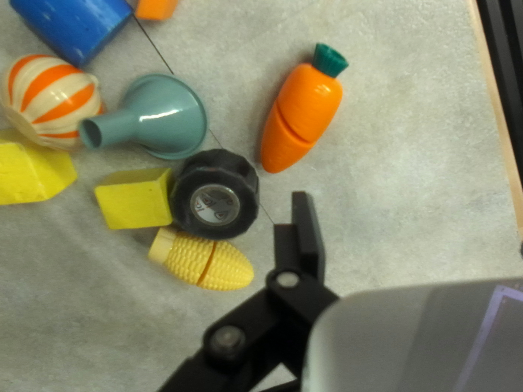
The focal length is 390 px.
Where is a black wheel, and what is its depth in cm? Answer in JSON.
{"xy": [215, 195], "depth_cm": 24.5}
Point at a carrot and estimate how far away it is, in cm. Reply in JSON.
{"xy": [302, 112], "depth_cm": 21.5}
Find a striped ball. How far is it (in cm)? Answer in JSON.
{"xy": [49, 101], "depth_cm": 19.2}
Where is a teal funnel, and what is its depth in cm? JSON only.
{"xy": [158, 117], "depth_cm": 21.9}
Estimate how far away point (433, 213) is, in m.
0.291
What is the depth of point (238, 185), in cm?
23.7
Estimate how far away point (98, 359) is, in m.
0.367
